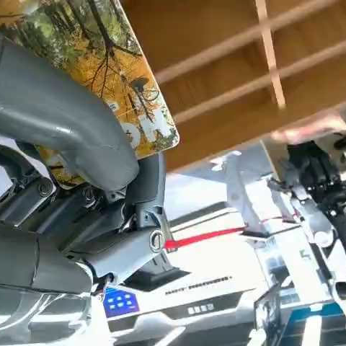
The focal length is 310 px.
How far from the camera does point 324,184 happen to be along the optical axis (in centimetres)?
199.6

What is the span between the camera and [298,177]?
1966 millimetres

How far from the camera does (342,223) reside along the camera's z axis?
188.8 cm

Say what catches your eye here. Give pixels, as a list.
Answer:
- card (100, 51)

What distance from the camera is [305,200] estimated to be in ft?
6.250
